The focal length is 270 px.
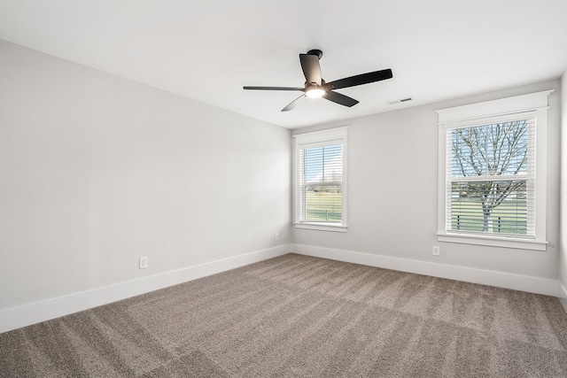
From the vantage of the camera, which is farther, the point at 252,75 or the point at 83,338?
the point at 252,75

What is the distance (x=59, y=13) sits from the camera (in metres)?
1.98

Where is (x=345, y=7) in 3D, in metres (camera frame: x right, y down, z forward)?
(0.43, -1.28, 1.91)

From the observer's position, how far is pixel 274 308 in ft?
9.02

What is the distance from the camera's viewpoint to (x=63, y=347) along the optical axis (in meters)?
2.06

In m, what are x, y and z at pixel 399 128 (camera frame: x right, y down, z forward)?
(1.75, -0.91, 4.12)

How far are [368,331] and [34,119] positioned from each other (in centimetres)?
349

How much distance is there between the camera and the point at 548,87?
10.2 ft

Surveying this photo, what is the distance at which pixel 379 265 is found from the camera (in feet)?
14.0

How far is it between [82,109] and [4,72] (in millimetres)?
586

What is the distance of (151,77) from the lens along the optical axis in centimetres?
305

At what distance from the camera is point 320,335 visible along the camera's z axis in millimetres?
2217

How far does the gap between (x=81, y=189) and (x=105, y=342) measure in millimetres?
1480

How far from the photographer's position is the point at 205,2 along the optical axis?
187cm

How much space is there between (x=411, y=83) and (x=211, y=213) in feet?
10.1

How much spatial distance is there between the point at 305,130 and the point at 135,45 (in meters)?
3.30

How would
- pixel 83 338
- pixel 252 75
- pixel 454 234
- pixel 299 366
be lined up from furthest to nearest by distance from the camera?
pixel 454 234, pixel 252 75, pixel 83 338, pixel 299 366

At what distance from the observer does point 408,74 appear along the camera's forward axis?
9.68 feet

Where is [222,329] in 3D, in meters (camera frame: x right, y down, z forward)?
(-0.52, 1.20, 2.32)

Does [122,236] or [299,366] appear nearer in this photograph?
[299,366]

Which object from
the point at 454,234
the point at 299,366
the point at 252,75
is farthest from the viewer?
the point at 454,234

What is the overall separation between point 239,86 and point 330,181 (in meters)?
2.42

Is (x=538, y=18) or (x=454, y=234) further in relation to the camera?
(x=454, y=234)
